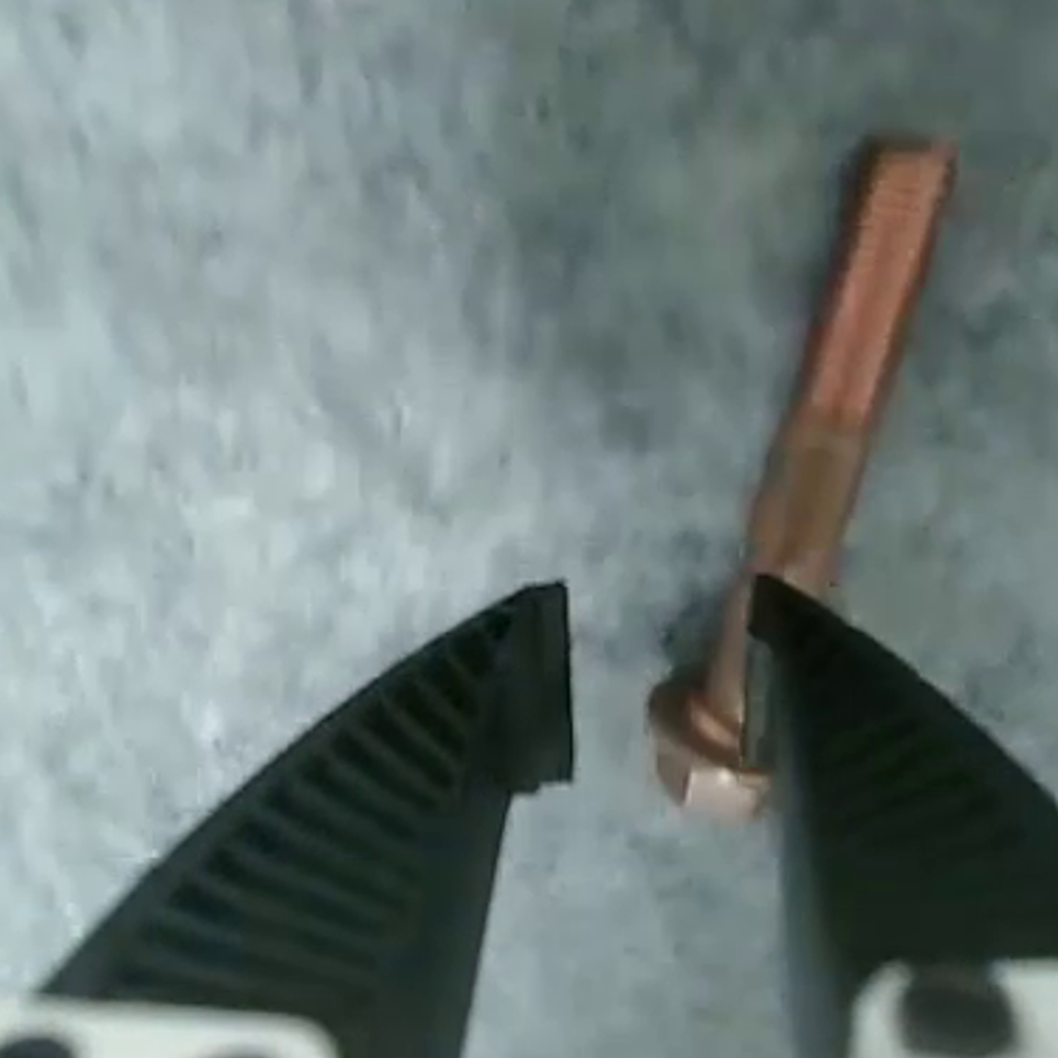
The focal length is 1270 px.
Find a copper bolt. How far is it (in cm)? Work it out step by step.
Position in the image: (833, 407)
Endpoints: (690, 802), (898, 143)
Size in the image = sqrt((898 - 690)^2 + (802 - 143)^2) = 691 px
Physical size: about 7.5 cm
Depth = focal length * physical size / size in the image = 1270 * 7.5 / 691 = 13.8 cm
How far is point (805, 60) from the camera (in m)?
0.125
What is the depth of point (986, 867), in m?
0.087
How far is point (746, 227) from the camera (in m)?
0.131
